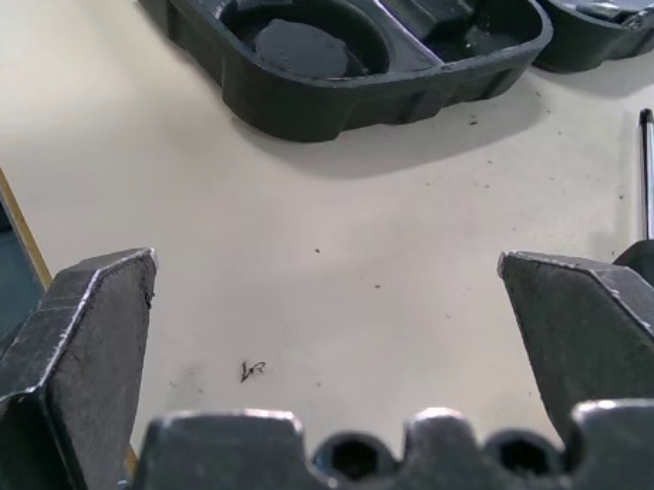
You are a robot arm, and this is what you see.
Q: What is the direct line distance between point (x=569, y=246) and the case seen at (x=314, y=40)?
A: Roughly 11.0 centimeters.
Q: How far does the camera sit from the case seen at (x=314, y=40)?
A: Roughly 19.5 centimeters.
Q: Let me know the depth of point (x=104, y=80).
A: Roughly 18.3 centimeters.
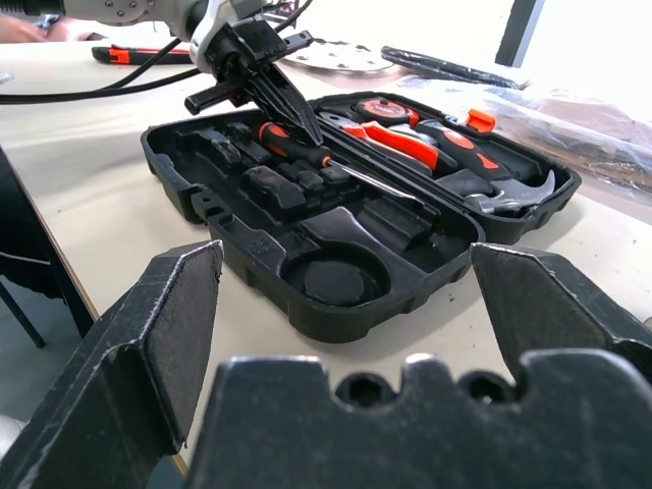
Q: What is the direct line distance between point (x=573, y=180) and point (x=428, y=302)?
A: Roughly 17.2 centimeters.
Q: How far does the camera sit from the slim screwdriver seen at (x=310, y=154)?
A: Roughly 31.2 centimeters.
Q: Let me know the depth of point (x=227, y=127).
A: Roughly 33.5 centimeters.
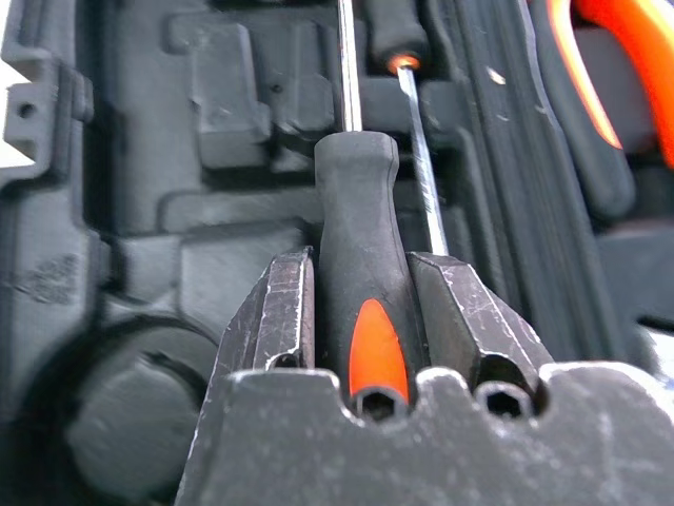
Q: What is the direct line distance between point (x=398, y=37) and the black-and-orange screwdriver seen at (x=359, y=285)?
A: Roughly 9.5 centimeters.
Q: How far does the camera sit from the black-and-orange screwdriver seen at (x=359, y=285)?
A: Roughly 8.3 centimeters.
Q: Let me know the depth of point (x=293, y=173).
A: Roughly 12.8 centimeters.
